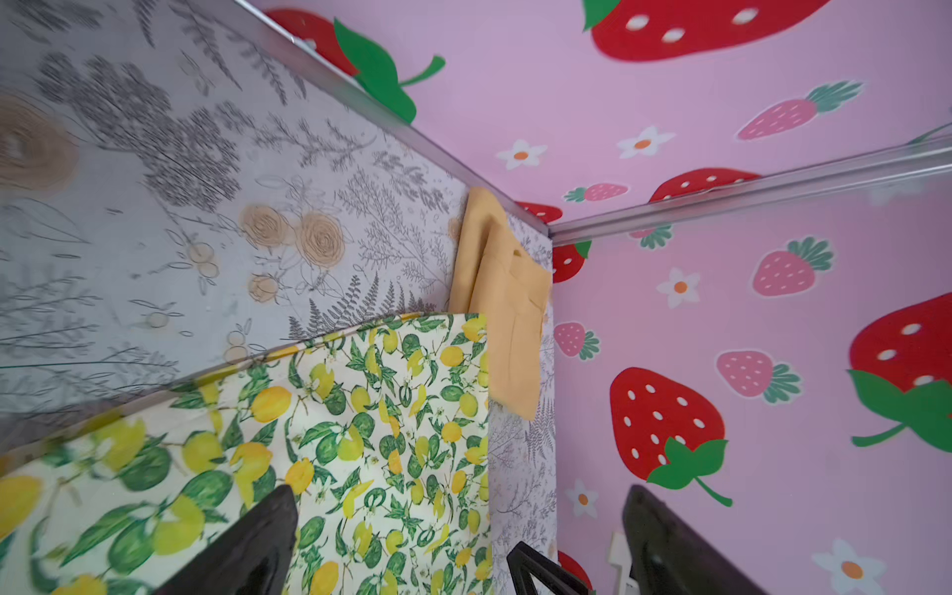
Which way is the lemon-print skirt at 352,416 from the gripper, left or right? left
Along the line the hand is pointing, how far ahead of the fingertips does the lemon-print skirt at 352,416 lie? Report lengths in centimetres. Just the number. 13.8
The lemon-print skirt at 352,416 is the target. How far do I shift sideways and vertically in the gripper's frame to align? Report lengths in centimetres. 8.9 left, then 10.3 down
